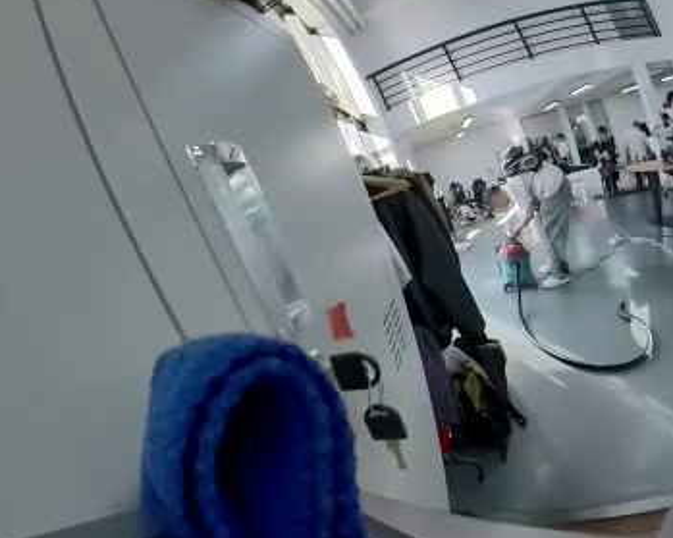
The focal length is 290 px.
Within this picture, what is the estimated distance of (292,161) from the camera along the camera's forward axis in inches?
8.41

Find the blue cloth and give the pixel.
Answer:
(249, 471)

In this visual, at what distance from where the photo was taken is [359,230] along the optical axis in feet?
1.000

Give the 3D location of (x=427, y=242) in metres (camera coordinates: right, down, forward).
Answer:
(0.344, -0.108, 1.144)

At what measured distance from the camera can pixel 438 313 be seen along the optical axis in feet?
3.757

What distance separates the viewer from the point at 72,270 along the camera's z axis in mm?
62

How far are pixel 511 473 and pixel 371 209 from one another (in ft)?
4.871

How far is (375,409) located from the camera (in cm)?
15.4

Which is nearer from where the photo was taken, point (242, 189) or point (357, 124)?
point (242, 189)

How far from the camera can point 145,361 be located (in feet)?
0.242

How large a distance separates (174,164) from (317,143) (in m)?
0.183

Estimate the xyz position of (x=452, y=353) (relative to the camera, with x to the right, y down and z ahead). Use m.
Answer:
(0.647, 0.439, 1.546)

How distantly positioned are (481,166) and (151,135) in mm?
7159

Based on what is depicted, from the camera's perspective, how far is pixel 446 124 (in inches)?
233.47

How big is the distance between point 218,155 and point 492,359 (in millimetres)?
1728

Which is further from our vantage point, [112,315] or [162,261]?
[162,261]

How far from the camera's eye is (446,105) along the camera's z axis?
18.224 feet

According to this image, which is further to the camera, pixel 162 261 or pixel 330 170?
pixel 330 170
